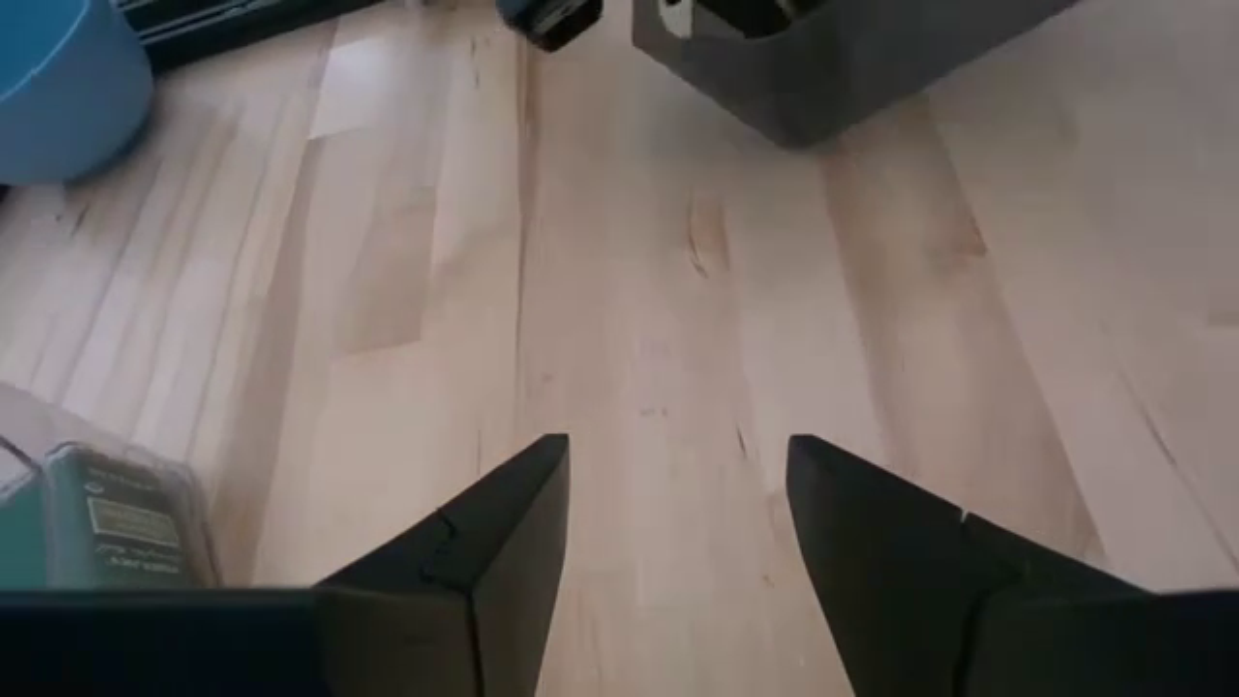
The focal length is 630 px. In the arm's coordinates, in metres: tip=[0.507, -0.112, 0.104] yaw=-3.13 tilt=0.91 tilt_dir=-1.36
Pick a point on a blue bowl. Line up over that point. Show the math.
Blue bowl: pixel (74, 66)
Spot straight below the gripper: (739, 580)
Offset right in the image ~ -0.338 m
Offset up in the image ~ 0.277 m
Image right, in the arm's axes = (cos(yaw), sin(yaw)) = (cos(-3.13), sin(-3.13)) = (-1.000, -0.012)
Image up, in the arm's axes = (-sin(yaw), cos(yaw)) = (0.012, -1.000)
Move = offset right * image right + offset up * image up = -0.338 * (-1.000, -0.012) + 0.277 * (0.012, -1.000) = (0.341, -0.273) m
Goal = tip + move = (0.507, -0.112) + (0.341, -0.273) = (0.848, -0.385) m
Distance to move = sqrt(0.341**2 + (-0.273)**2) = 0.437 m
Lined up before the move (within 0.02 m)? 0.437 >= 0.02, so no
